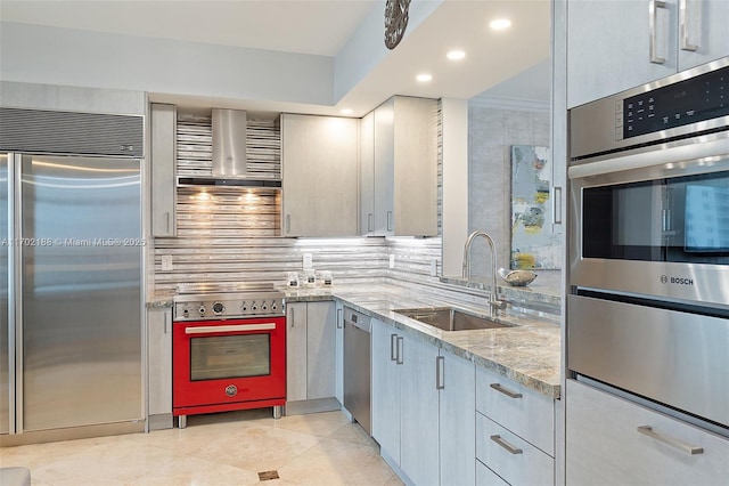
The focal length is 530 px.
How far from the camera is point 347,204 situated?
4.34m

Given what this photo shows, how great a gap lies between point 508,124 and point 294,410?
10.6 ft

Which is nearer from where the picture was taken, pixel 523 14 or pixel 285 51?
pixel 523 14

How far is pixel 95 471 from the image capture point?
299cm

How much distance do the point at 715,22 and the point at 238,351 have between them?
3389 mm

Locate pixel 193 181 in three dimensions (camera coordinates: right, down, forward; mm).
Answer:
(-1272, -452, 3949)

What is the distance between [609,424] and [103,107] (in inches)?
137

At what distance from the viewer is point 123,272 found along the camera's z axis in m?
3.51

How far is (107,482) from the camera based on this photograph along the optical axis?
2.86 m

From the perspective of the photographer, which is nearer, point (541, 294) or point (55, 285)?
point (541, 294)

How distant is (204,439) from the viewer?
3465 millimetres

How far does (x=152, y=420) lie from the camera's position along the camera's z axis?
3662mm

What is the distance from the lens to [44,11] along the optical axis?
3225 millimetres

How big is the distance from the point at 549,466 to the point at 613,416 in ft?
1.14

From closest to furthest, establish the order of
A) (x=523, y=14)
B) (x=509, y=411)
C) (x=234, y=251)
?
(x=509, y=411), (x=523, y=14), (x=234, y=251)

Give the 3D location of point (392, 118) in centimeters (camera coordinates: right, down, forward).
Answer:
(20, -87, 372)

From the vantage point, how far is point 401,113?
372cm

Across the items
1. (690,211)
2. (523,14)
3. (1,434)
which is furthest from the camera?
(1,434)

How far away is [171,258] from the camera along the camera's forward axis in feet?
14.0

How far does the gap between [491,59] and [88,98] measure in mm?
2578

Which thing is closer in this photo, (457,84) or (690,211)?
(690,211)

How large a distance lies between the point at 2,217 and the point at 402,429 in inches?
108

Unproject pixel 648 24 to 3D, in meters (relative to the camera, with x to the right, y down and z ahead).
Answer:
(0.66, -0.51, 1.24)
